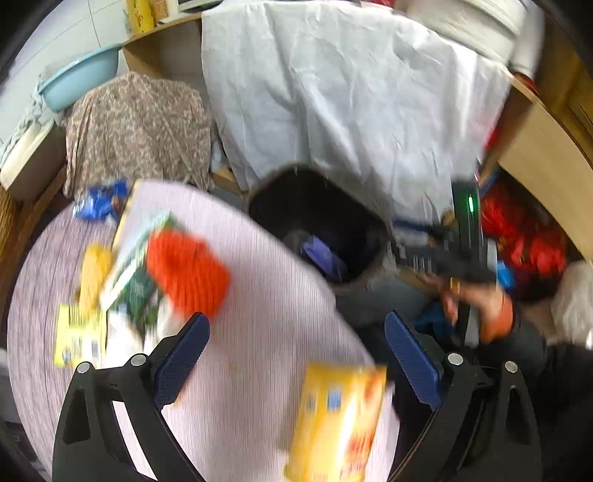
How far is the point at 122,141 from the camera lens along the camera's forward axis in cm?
49.3

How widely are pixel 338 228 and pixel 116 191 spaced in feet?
1.676

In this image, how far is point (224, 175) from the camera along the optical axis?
3.354 ft

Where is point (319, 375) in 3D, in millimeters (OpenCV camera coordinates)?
(15, 87, 139)

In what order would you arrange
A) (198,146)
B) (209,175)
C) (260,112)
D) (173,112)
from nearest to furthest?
(260,112) < (173,112) < (198,146) < (209,175)

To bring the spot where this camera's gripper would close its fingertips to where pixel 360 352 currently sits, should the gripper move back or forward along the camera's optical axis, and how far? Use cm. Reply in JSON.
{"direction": "forward", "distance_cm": 6.6}

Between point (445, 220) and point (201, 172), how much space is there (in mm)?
945

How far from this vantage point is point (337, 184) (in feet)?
1.560

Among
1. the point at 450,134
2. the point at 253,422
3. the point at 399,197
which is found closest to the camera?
the point at 253,422

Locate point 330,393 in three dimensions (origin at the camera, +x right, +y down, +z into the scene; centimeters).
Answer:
(2.1, 9.5, 12.7)

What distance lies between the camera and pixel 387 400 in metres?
0.174

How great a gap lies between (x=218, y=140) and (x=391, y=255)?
957 mm

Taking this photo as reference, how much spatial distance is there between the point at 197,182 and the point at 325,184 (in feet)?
2.115

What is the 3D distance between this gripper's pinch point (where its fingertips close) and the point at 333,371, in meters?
0.054

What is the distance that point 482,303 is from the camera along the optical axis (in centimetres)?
17.1

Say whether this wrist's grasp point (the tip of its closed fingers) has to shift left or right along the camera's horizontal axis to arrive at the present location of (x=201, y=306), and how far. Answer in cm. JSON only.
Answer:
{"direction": "left", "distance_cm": 8.1}

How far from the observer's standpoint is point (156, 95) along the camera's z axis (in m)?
0.520

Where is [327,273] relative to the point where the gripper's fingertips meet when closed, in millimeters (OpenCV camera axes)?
(87, 39, 522)

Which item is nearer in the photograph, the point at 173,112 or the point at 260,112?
the point at 260,112

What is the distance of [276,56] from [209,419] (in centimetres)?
62.6

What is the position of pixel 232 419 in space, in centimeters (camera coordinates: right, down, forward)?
(-6.1, 16.0, 16.1)

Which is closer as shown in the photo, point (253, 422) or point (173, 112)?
point (253, 422)

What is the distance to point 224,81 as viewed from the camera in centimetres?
45.9

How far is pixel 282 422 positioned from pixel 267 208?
46.2 cm

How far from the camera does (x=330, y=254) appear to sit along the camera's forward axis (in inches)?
26.66

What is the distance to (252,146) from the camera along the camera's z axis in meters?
0.610

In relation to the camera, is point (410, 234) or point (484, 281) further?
point (410, 234)
